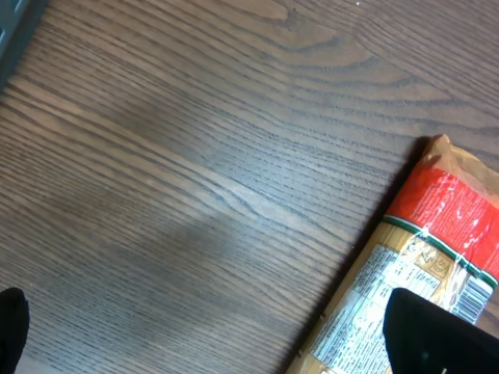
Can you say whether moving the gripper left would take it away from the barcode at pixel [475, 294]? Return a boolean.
true

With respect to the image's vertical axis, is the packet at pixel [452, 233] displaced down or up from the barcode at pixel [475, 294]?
up

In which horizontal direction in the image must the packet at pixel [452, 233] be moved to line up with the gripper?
left

